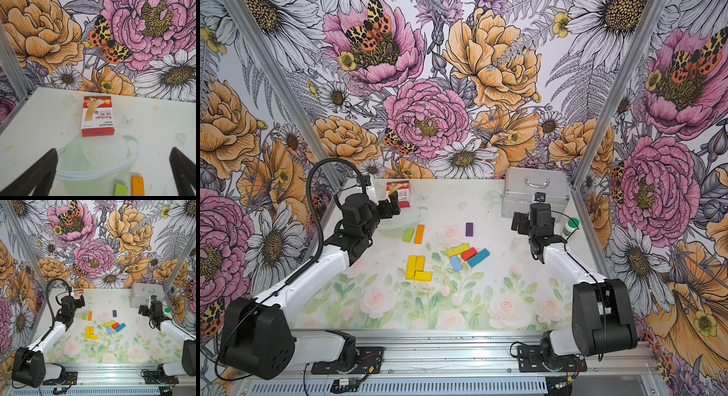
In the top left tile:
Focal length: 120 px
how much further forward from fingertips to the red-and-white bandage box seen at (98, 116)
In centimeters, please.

24.2 centimeters

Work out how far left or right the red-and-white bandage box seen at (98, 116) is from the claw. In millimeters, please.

55 millimeters to the left

